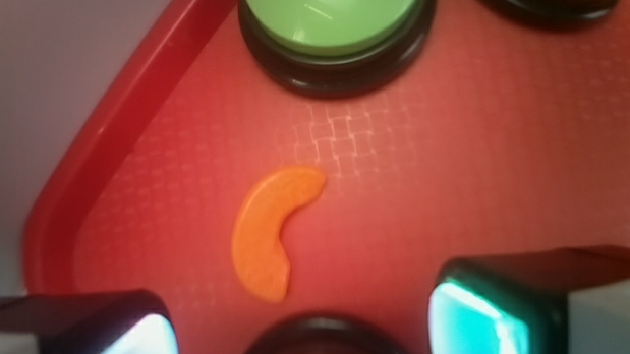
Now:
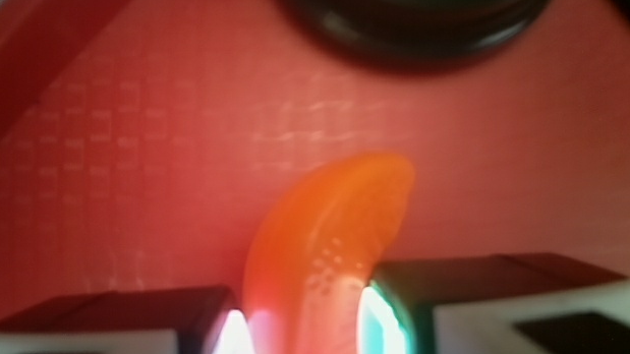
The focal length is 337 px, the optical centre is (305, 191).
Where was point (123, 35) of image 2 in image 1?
[176, 103]
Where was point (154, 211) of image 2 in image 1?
[208, 204]
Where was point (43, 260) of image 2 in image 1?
[146, 244]
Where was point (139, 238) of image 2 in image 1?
[202, 222]
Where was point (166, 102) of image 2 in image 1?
[207, 139]
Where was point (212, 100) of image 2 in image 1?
[233, 133]
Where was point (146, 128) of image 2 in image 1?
[197, 156]
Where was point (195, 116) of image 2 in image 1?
[225, 145]
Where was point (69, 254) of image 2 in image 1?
[161, 238]
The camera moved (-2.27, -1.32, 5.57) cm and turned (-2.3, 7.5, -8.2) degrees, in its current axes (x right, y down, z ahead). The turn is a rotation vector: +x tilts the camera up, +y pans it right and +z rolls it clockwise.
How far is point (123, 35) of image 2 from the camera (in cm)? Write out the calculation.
In image 1: (176, 103)
Lens distortion: too large to triangulate
Estimated depth ≈ 9.2 cm
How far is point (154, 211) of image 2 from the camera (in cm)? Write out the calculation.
In image 1: (208, 204)
Lens distortion: small
Without the rotation = (208, 204) rotated by (2.3, -7.5, 8.2) degrees = (158, 173)
Parallax in y = 173 − 211 = -38 px
Pixels from centre = 173 − 191 = -18 px
Depth = (focal length × move down − pixels from centre × move ahead) / parallax = (337 × (-1.32) − (-18) × 5.57) / (-38) = (-444.84 − (-100.26)) / (-38) = -344.58 / (-38) = 9.1 cm
